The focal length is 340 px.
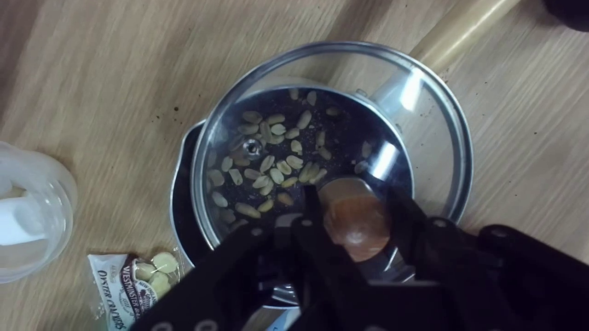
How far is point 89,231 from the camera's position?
29.1cm

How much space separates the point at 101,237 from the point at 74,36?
164 mm

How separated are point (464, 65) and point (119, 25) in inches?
10.82

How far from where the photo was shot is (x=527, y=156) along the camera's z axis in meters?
0.326

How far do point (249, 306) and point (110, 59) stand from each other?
22.2cm

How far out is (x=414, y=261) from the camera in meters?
0.137

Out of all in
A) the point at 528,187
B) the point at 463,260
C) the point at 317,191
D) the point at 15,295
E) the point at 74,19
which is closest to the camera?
the point at 463,260

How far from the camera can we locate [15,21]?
0.766 feet

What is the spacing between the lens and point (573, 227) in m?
0.362

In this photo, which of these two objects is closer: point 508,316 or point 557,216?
point 508,316

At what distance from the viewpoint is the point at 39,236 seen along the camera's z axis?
0.220 meters

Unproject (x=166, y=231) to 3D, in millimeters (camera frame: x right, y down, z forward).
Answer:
(-114, 56, 300)

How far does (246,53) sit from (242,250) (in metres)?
0.192

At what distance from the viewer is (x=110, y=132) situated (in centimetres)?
26.6

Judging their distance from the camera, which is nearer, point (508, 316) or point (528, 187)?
point (508, 316)

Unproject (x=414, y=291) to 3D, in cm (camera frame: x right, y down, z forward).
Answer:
(3.3, 3.4, 9.3)

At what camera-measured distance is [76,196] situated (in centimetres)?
25.9
